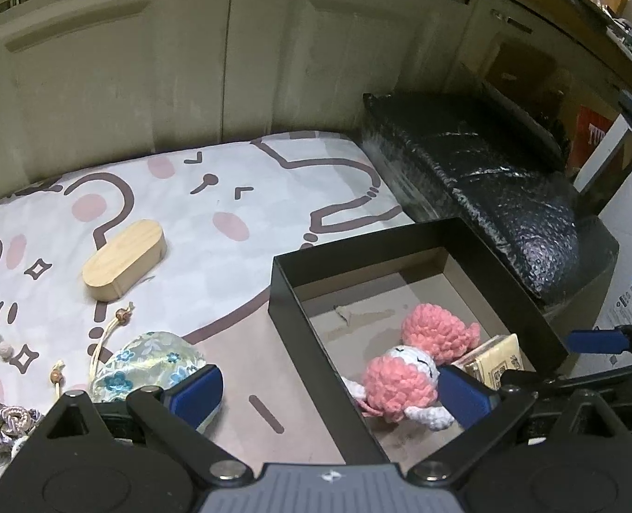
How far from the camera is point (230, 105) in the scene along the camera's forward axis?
15.89 inches

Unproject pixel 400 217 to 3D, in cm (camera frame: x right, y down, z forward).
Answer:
(9.9, -4.6, 40.0)

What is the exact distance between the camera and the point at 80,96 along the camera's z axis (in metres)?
0.297

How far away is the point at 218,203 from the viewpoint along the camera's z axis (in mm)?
363

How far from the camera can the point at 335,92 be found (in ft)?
1.463

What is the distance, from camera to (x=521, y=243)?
301 mm

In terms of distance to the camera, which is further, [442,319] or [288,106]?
[288,106]

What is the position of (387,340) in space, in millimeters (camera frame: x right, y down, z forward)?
(62, 72, 288)

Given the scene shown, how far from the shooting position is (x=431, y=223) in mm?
304

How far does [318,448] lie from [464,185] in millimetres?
290

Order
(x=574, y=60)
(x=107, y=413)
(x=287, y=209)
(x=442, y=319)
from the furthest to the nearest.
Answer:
(x=574, y=60), (x=287, y=209), (x=442, y=319), (x=107, y=413)

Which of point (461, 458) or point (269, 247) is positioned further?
point (269, 247)

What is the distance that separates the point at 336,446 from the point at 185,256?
8.39 inches

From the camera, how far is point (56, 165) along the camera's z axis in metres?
0.341

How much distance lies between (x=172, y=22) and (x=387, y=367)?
0.390 m

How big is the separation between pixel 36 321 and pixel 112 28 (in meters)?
0.299

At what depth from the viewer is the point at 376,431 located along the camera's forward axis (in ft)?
0.759
